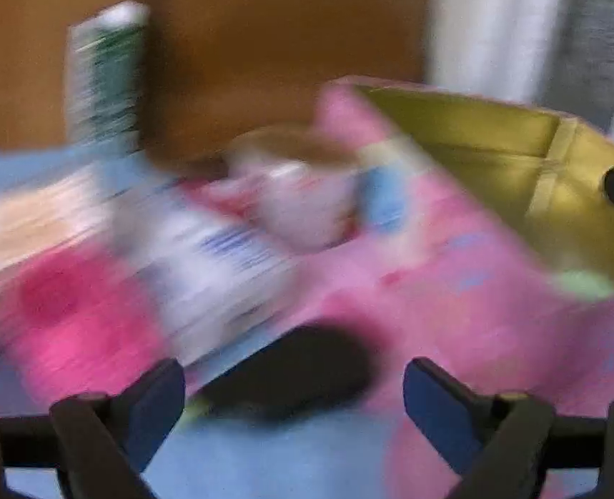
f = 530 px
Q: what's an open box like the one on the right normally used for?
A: It's normally used for storing or carrying things.
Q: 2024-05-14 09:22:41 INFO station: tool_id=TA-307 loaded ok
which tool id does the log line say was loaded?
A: The log line says tool TA-307 was loaded.
Q: Camera-to-point (146, 319) range?
A: 8.0 in.
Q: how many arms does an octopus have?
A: Eight arms
Q: Can you tell how far the blue table near (309, 476) is from the camera?
A: 7.7 in.
Q: Give me the direct distance from the blue table near (309, 476) to point (146, 319).
A: 3.5 in.
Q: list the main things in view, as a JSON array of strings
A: ["open pink box with gold interior", "dark elongated object", "bright pink object", "white packet with blue marking", "white and red round container", "green and white upright object", "blue surface", "two gripper fingers"]
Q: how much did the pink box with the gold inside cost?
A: The photo can't tell me what it cost.
Q: Estimate how far from the lens point (134, 244) is.
A: 9.9 in.
